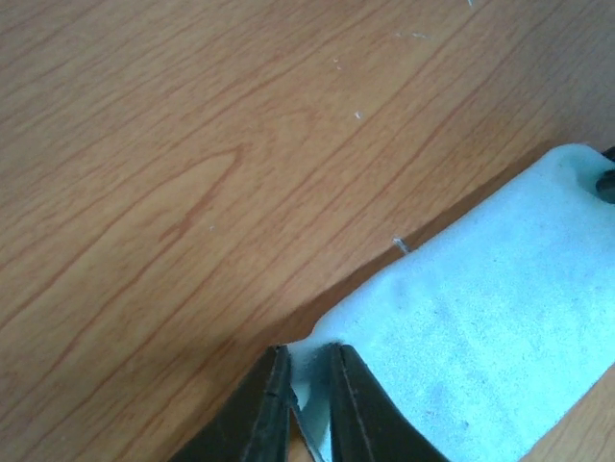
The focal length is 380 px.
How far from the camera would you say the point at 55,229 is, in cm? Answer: 8.9 cm
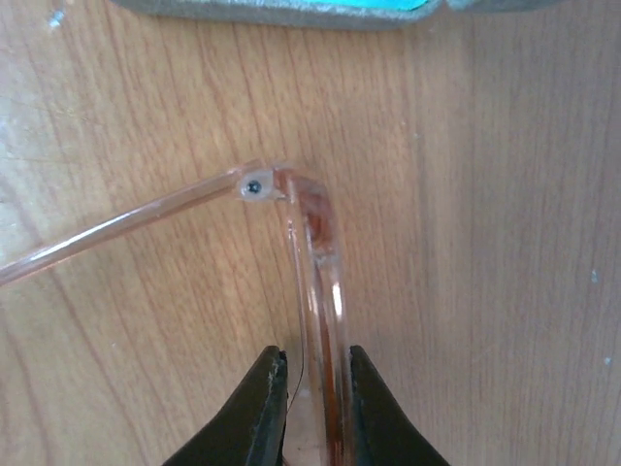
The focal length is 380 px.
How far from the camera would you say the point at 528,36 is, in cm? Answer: 9.4 cm
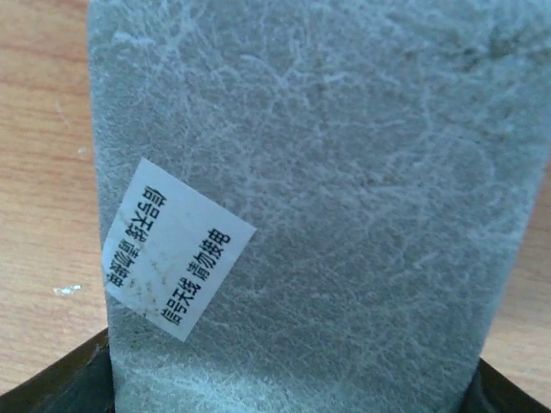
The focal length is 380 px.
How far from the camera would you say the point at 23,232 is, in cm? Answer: 10.7 cm
